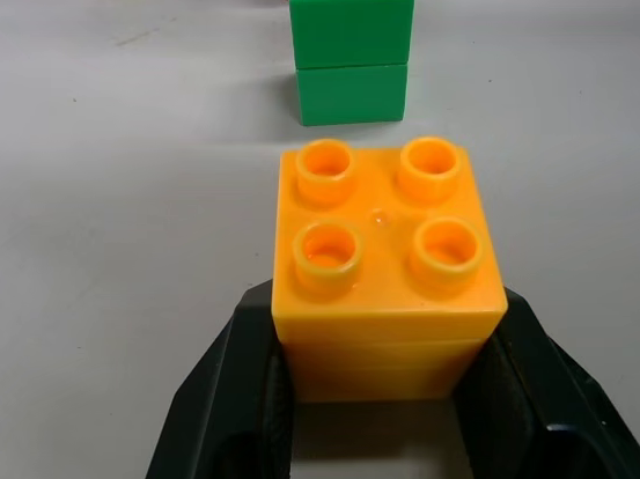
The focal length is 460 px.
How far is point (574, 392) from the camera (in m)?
0.061
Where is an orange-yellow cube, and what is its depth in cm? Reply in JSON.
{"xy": [387, 284], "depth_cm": 6.5}
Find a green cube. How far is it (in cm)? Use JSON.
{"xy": [345, 26], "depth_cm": 11.8}
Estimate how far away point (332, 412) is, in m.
0.080
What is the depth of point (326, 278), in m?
0.061
